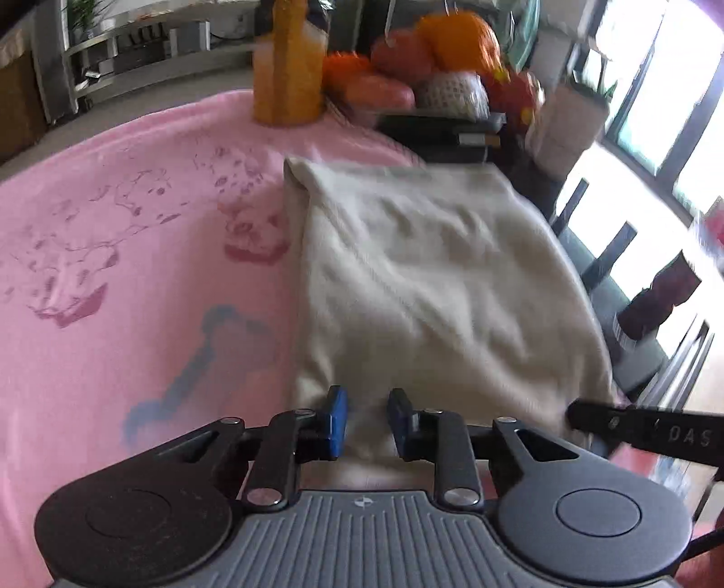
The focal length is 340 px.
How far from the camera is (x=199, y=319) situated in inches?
7.45

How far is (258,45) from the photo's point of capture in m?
0.26

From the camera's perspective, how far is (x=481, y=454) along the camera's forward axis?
9.1cm

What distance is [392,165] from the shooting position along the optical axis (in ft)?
1.02

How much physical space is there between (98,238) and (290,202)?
173mm

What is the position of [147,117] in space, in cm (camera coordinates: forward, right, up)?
(33.1, -30.1, 27.9)

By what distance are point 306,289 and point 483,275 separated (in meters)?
0.11

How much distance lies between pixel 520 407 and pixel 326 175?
19.8 cm

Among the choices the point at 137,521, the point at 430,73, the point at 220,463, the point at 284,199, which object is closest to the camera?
the point at 137,521

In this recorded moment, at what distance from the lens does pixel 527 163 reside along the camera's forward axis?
405 mm

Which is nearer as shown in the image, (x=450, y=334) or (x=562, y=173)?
(x=450, y=334)

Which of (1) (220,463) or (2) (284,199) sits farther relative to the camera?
(2) (284,199)

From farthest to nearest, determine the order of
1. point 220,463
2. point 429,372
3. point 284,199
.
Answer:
point 284,199
point 429,372
point 220,463

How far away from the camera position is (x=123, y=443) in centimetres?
13.9

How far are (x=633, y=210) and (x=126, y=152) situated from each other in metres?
2.04

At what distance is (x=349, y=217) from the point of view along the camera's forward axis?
0.20m

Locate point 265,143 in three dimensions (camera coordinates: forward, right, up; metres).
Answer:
(0.316, -0.107, 0.188)

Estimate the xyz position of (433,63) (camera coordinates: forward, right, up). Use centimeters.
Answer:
(32.8, 8.6, 32.2)

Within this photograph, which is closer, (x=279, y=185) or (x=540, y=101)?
(x=279, y=185)

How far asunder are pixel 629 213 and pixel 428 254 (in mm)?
1753

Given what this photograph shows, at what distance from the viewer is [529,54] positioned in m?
1.84

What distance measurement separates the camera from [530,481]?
0.200 feet

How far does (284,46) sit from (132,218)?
232 millimetres
